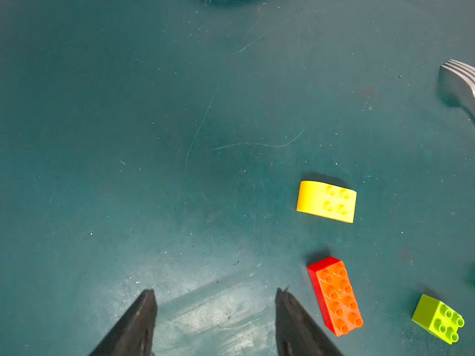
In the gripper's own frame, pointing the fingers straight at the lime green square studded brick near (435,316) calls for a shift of 9 inches to the right and 5 inches down.
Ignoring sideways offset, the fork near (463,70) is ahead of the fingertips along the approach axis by 9 inches.
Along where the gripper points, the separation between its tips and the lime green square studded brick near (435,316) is 3 inches.
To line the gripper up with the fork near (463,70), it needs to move 12 inches to the right.
